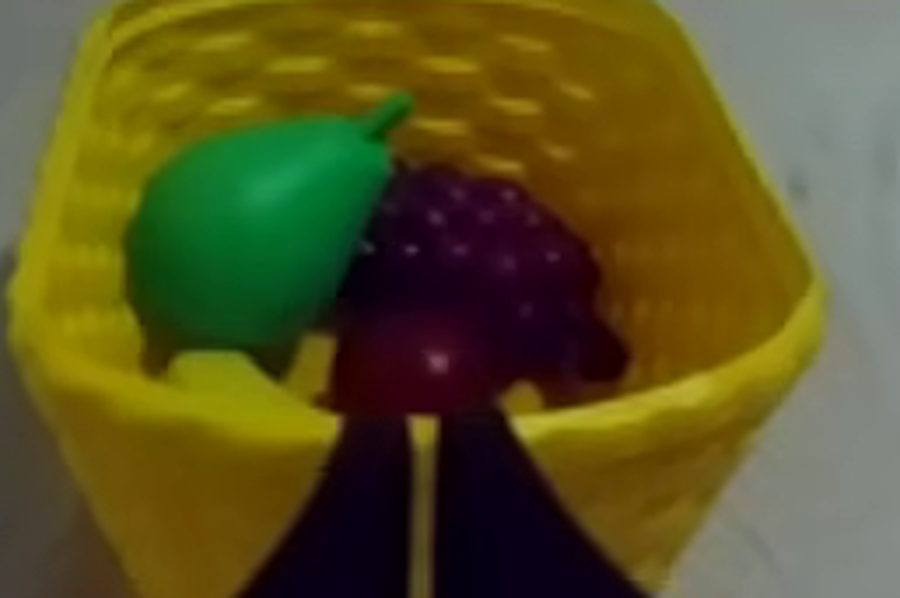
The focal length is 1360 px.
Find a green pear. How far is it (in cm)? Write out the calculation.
Location: (246, 229)
Opposite edges: (154, 169), (355, 252)
Size in pixels = sqrt((355 - 154)**2 + (252 - 169)**2) = 217 px
True size ~ 6.3 cm
Depth = focal length * true size / size in pixels = 1360 * 6.3 / 217 = 39.5 cm
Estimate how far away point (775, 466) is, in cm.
38.3
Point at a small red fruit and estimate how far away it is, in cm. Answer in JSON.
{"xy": [425, 354], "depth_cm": 37.8}
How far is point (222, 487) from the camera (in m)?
0.262
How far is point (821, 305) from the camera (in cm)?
28.6
